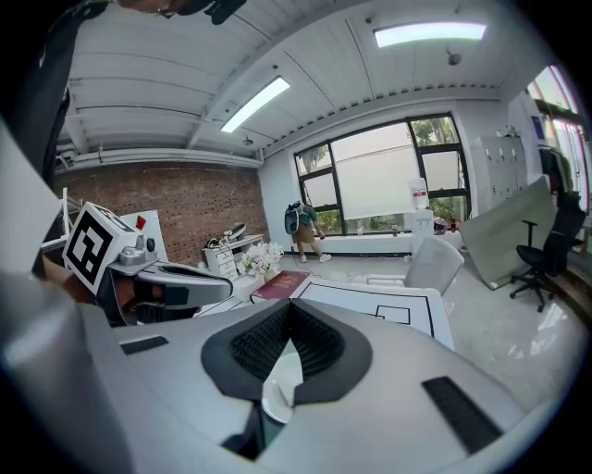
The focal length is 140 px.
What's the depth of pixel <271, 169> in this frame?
3.54 meters
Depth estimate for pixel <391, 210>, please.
2.38 meters
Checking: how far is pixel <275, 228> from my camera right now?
3.88 meters
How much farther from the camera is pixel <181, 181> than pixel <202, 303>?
2.10 meters
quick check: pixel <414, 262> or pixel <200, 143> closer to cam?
pixel <414, 262>
